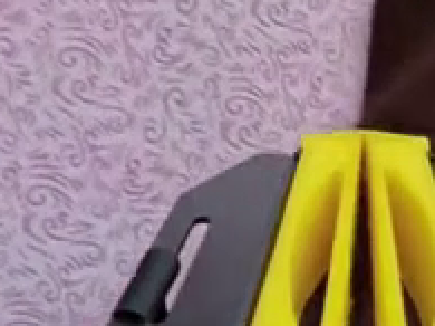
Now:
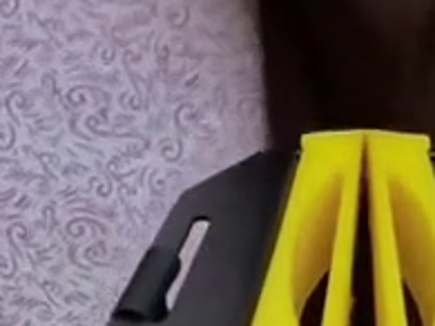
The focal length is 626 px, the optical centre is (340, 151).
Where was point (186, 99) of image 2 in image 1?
out of view
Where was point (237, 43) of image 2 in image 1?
out of view
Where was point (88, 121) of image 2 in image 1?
out of view
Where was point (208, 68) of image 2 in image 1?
out of view
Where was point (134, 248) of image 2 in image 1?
out of view
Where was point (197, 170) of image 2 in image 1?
out of view
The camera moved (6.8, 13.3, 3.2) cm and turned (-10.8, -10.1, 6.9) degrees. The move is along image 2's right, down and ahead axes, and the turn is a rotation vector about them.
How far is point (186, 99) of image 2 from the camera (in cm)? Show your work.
In image 1: out of view, so can't triangulate
Estimated depth ≈ 19.7 cm
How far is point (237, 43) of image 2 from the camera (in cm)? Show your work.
In image 1: out of view, so can't triangulate
Estimated depth ≈ 19.9 cm
